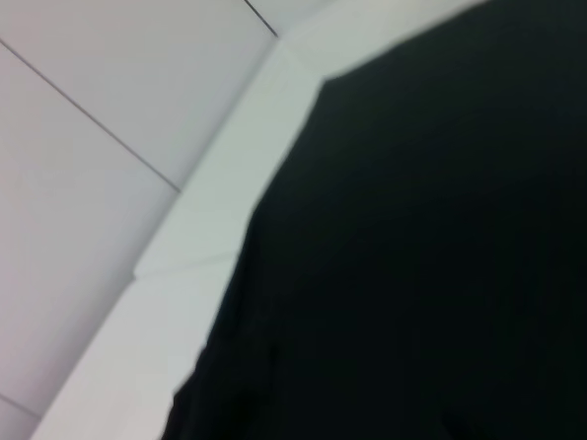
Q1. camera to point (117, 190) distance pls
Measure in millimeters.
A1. Along the camera's viewing axis, point (117, 190) is 942 millimeters out.

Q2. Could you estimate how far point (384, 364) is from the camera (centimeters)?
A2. Point (384, 364) appears at a camera distance of 39.0 centimeters.

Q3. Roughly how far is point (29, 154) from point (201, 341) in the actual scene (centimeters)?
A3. The estimated distance from point (201, 341) to point (29, 154) is 44.3 centimeters.

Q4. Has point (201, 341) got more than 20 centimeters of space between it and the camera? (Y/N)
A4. Y.

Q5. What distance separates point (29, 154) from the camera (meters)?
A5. The z-distance from the camera to point (29, 154) is 0.860 meters.

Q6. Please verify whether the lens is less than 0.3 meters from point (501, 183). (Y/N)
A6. N.

